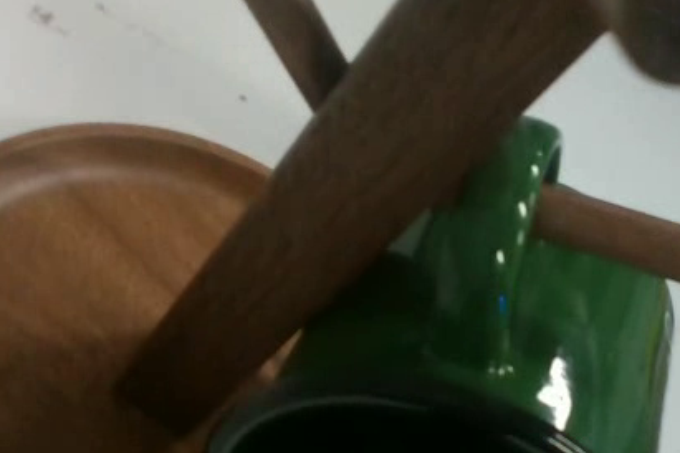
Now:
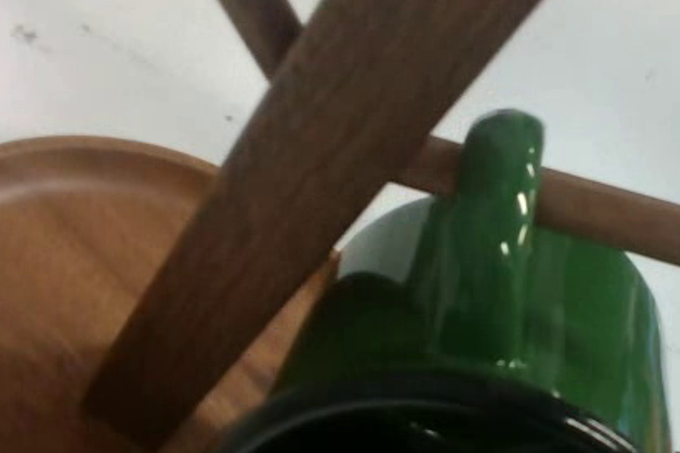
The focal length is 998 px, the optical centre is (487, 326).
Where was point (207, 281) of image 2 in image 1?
[244, 287]
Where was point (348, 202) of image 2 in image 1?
[385, 223]
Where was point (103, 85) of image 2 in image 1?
[121, 69]
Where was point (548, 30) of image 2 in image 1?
hidden
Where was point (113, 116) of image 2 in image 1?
[132, 100]
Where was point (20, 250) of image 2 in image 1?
[49, 239]
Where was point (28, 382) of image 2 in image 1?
[62, 369]
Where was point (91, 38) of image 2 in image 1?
[109, 21]
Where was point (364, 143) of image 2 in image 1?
[404, 172]
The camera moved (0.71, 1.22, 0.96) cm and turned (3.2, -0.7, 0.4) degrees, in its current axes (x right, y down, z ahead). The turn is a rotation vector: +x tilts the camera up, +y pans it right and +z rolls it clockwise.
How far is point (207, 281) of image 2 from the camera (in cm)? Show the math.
Match in image 1: (244, 287)
Lens distortion: small
With the camera's turn undone = (244, 287) rotated by (-3.2, 0.7, -0.4) degrees = (257, 344)
Disparity in y = 344 - 281 = 63 px
Pixels from centre = 344 - 326 = 18 px
Depth = (focal length * move down - pixels from centre * move ahead) / disparity = (998 * 1.22 - 18 * 0.96) / 63 = (1217.56 - 17.28) / 63 = 1200.28 / 63 = 19.1 cm
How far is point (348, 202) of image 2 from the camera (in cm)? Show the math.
Match in image 1: (385, 223)
Lens distortion: small
With the camera's turn undone = (385, 223) rotated by (-3.2, 0.7, -0.4) degrees = (397, 280)
Disparity in y = 280 - 202 = 78 px
Pixels from centre = 280 - 326 = -46 px
Depth = (focal length * move down - pixels from centre * move ahead) / disparity = (998 * 1.22 - (-46) * 0.96) / 78 = (1217.56 - (-44.16)) / 78 = 1261.72 / 78 = 16.2 cm
